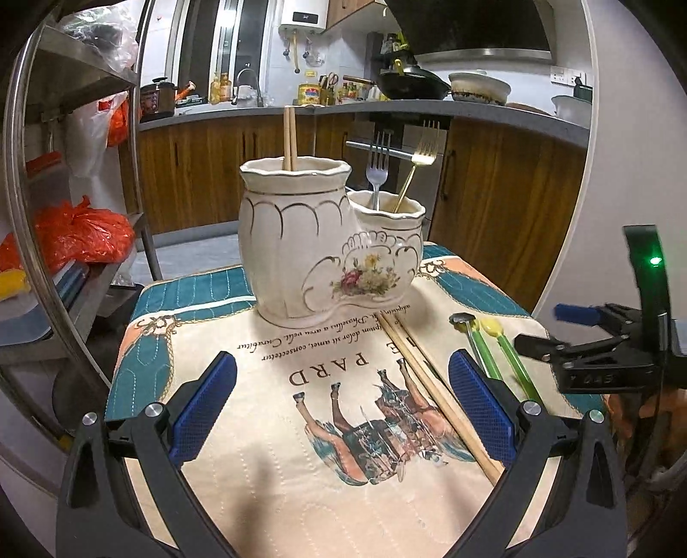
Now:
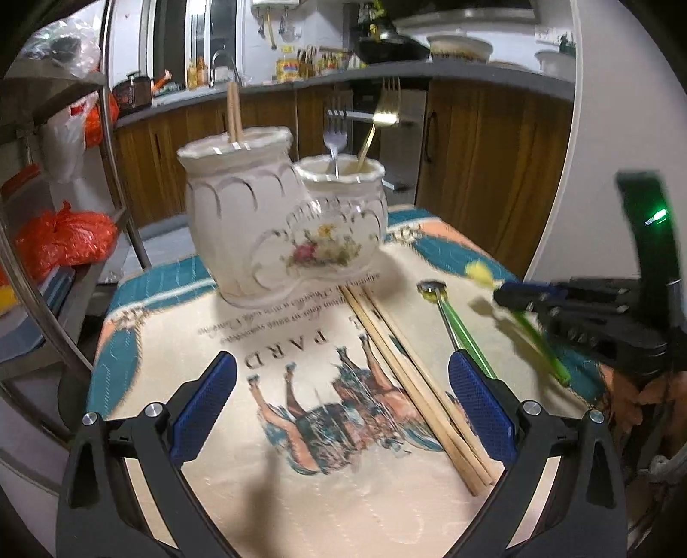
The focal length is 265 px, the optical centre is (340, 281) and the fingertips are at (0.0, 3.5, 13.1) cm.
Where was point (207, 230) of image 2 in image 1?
[265, 248]
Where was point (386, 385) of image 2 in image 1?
[423, 404]
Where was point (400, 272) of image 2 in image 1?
[428, 304]
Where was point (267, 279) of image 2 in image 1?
[314, 301]
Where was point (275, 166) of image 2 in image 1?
[335, 195]
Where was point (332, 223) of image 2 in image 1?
[378, 254]
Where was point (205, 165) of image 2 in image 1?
[270, 185]
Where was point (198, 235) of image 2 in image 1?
[252, 252]
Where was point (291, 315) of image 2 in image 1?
[332, 338]
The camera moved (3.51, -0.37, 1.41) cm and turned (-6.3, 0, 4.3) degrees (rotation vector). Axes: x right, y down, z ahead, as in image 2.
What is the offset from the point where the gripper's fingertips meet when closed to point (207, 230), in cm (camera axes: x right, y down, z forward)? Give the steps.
Match in image 1: (265, 248)
Lens distortion: too large to triangulate
Depth: about 16.0 cm
Right of the camera: about -8.9 cm
Down from the camera: about -3.5 cm
From the fingertips = (right, down, depth) - fingertips = (-8.9, -3.5, 16.0) - (0.0, 3.5, 13.1) = (-8.9, -7.0, 2.9) cm
Between the fingers? no
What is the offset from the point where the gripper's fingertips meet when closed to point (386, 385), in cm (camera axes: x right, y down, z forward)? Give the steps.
Match in image 1: (423, 404)
Lens distortion: too large to triangulate
Depth: about 16.2 cm
Right of the camera: about 3.0 cm
Down from the camera: about 6.8 cm
From the fingertips = (right, down, depth) - fingertips = (3.0, 6.8, 16.2) - (0.0, 3.5, 13.1) = (3.0, 3.3, 3.1) cm
Between the fingers? no
